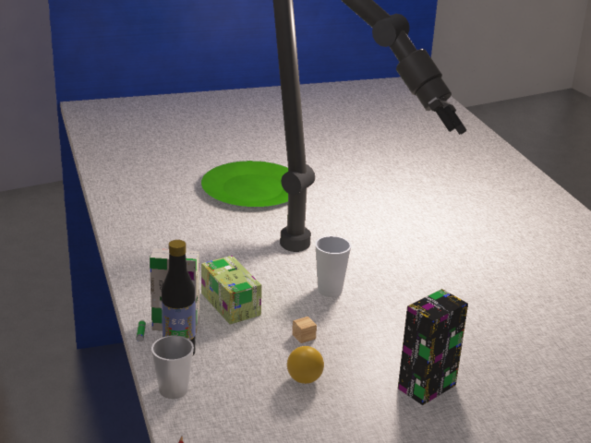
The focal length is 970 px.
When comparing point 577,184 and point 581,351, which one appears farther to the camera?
point 577,184

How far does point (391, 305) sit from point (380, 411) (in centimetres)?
33.8

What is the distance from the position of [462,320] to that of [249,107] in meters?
1.376

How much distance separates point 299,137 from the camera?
2032mm

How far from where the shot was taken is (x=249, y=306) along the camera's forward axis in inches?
74.36

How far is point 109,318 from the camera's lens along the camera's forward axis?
3256mm

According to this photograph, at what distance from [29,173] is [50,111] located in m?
0.304

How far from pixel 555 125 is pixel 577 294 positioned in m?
3.336

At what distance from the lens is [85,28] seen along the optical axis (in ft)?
9.083

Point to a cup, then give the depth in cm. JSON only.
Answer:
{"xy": [173, 365], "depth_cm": 163.2}

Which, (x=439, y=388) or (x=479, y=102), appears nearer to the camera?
(x=439, y=388)

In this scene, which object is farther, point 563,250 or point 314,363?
point 563,250

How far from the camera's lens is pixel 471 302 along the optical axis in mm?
1989

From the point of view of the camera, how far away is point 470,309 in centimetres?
196.5

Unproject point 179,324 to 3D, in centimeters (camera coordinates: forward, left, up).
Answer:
(173.6, 20.8, -18.5)

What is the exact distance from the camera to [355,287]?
2021 millimetres

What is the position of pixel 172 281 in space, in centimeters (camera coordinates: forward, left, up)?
(170.5, 21.8, -10.7)

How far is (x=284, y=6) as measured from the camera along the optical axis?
6.289ft

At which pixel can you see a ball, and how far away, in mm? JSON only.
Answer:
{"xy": [305, 365], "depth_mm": 1692}
